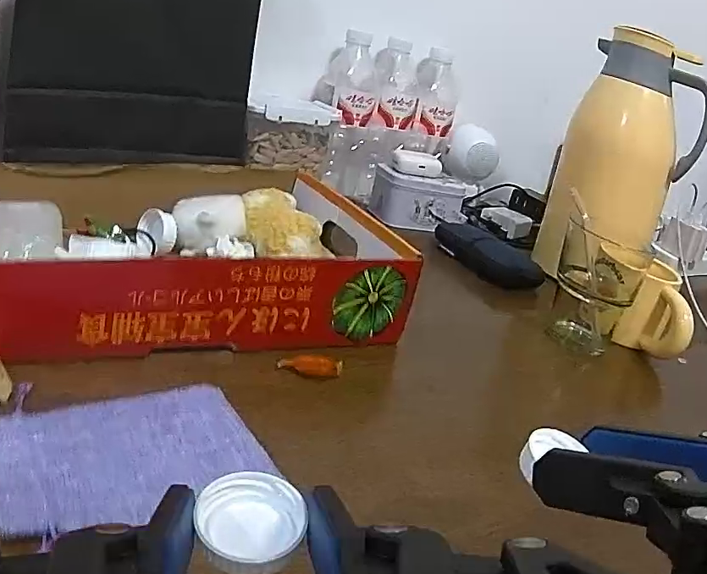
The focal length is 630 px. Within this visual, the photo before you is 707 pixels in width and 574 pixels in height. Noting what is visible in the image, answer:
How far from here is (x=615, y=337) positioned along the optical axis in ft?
1.91

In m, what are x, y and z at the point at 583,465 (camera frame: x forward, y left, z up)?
(0.177, -0.071, -0.052)

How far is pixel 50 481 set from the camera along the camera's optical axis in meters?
0.25

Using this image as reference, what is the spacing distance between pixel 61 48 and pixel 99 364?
0.37m

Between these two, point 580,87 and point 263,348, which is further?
point 580,87

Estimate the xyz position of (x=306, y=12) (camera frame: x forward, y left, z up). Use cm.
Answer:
(73.8, 4.9, 34.4)

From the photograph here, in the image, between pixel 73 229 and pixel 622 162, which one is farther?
pixel 622 162

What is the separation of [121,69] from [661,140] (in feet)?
1.91

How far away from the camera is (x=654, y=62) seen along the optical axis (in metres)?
0.63

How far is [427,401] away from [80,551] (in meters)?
0.34

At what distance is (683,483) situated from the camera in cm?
14.8

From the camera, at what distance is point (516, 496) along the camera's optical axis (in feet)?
1.10

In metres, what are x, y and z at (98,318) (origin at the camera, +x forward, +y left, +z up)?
(0.351, 0.150, -0.017)

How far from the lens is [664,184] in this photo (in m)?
0.66

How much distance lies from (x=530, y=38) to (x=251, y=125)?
0.48 meters

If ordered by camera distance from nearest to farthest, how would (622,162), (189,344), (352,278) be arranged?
(189,344)
(352,278)
(622,162)

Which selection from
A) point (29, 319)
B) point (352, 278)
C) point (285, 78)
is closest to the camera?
point (29, 319)

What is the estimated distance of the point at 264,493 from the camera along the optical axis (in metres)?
0.15

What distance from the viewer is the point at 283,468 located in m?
0.32

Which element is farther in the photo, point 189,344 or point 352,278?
point 352,278

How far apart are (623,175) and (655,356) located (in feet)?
0.68

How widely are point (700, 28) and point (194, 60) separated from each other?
3.153 ft

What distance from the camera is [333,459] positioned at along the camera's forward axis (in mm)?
333
